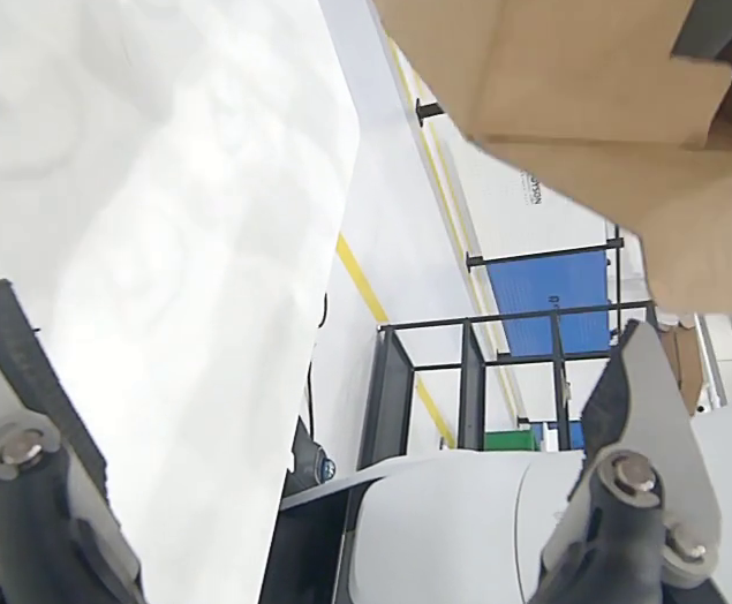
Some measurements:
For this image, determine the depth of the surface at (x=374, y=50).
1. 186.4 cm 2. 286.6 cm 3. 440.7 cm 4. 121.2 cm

2. 286.6 cm

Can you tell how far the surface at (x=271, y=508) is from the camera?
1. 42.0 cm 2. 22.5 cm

1. 42.0 cm

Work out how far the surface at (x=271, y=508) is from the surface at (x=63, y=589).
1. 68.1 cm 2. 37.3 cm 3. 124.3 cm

2. 37.3 cm

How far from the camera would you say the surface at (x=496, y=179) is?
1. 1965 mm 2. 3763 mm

2. 3763 mm

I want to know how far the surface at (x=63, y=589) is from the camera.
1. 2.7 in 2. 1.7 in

1. 2.7 in

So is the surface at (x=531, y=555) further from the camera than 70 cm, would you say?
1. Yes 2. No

2. No

